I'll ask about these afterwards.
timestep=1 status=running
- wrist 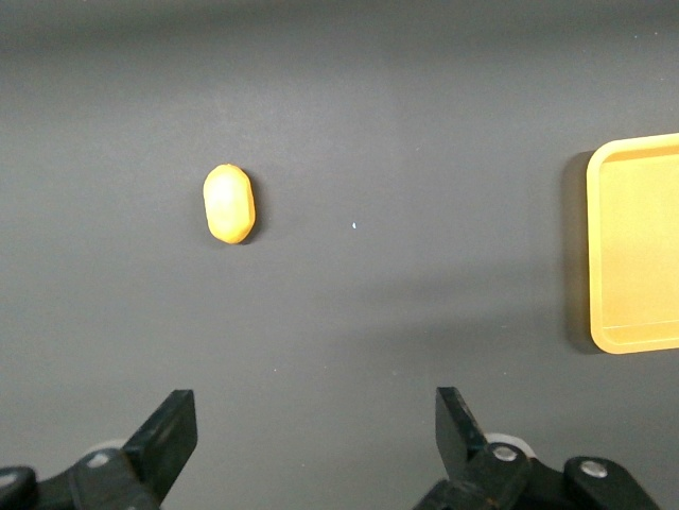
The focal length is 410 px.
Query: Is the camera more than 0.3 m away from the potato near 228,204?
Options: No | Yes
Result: Yes
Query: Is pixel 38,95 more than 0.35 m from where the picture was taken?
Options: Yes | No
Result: Yes
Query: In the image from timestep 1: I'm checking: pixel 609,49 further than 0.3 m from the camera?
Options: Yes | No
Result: Yes
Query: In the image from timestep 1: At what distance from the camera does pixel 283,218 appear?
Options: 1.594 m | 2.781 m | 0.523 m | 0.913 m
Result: 0.523 m
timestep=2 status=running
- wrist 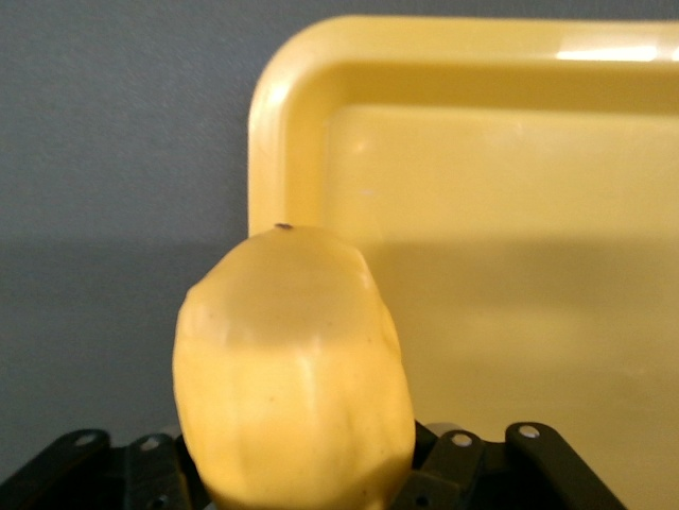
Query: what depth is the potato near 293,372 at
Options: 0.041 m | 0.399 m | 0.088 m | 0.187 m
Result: 0.088 m
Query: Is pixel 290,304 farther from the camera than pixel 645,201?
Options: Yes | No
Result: No
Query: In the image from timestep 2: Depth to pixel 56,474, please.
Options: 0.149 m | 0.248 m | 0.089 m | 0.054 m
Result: 0.089 m
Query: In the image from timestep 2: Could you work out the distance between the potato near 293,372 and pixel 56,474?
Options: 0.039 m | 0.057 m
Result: 0.057 m
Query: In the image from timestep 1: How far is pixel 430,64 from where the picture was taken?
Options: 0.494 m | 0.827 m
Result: 0.494 m
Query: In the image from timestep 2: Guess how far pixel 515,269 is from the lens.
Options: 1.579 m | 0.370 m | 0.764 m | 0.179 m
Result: 0.179 m
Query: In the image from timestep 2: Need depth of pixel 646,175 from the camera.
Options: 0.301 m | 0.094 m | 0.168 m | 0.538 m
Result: 0.168 m
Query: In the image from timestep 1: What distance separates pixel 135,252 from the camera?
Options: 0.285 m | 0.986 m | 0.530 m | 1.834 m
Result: 0.530 m
